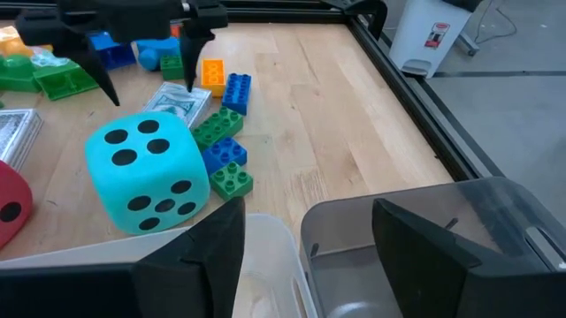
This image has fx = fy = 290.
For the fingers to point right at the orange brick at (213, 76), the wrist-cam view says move up.
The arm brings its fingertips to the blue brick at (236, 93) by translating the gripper 74 millimeters left, 7 millimeters up and 286 millimeters forward.
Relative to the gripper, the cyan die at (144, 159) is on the left.
